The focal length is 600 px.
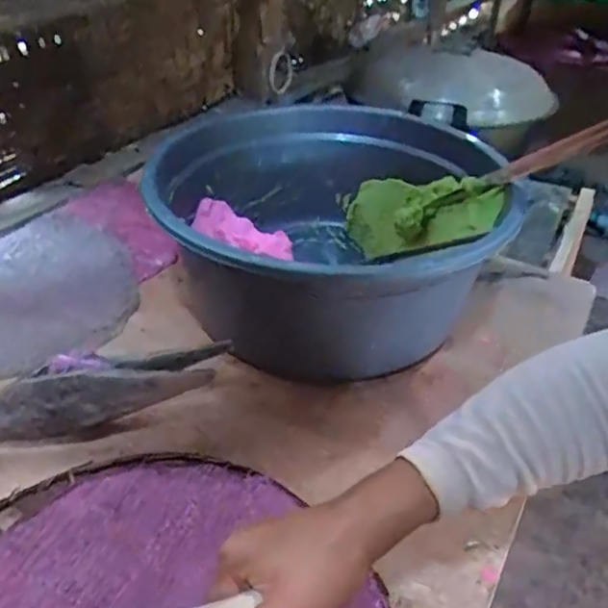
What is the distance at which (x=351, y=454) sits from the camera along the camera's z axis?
56.7cm

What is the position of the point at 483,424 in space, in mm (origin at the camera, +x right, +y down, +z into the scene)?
(102, 69, 339)

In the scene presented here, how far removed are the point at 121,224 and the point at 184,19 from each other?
23.08 inches

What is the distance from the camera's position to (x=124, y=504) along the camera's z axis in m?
0.495

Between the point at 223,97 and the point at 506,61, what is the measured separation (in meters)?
0.620

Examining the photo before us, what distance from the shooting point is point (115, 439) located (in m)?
0.568

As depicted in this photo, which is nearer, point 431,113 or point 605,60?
point 431,113

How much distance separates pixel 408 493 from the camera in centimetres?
32.9

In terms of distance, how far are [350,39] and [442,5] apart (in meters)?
0.425

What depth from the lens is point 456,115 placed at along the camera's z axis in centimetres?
106.3

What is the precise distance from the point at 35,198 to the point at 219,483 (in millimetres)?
710

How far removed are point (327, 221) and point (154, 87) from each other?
55.4 centimetres

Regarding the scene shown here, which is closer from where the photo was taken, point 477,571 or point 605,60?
point 477,571

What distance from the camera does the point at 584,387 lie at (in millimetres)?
329

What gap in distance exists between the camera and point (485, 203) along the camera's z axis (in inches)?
26.68

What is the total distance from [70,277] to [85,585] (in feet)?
1.428

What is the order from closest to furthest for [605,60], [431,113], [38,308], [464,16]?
1. [38,308]
2. [431,113]
3. [605,60]
4. [464,16]

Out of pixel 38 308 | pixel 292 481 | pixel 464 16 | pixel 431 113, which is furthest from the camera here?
pixel 464 16

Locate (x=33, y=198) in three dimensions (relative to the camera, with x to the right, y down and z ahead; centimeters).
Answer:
(-46.0, -17.9, 101.1)

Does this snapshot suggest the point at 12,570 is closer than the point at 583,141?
Yes

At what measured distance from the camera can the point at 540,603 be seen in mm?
1371

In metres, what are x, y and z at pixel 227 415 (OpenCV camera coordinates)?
(-0.077, 0.111, 0.596)

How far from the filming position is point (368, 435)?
1.923 feet
